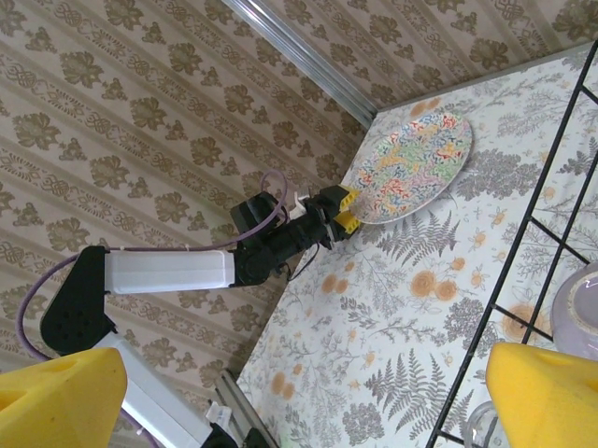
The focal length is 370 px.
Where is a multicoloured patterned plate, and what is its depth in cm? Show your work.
Position in the image: (409, 168)
Edge pixels: (353, 214), (467, 122)
Size in pixels = sqrt((467 - 353)^2 + (214 - 122)^2) = 146 px
Actual size ≈ 25.2 cm
Distance from the camera = focal length * actual size / size in pixels = 370 * 25.2 / 146 = 63.9 cm
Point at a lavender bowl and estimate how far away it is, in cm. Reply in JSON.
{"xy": [574, 316], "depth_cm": 26.9}
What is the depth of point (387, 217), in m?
0.636
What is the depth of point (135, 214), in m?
0.737
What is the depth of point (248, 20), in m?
0.804
